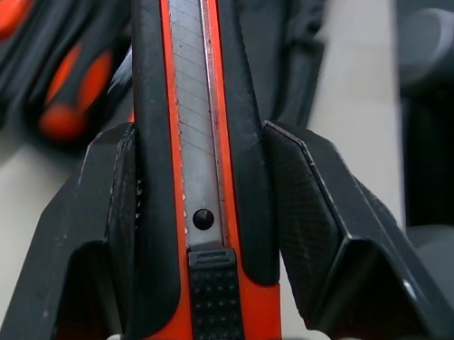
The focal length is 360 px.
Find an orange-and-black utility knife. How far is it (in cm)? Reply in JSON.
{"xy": [205, 273], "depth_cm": 7.4}
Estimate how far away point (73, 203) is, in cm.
6.0
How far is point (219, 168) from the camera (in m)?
0.084
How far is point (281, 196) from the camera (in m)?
0.077
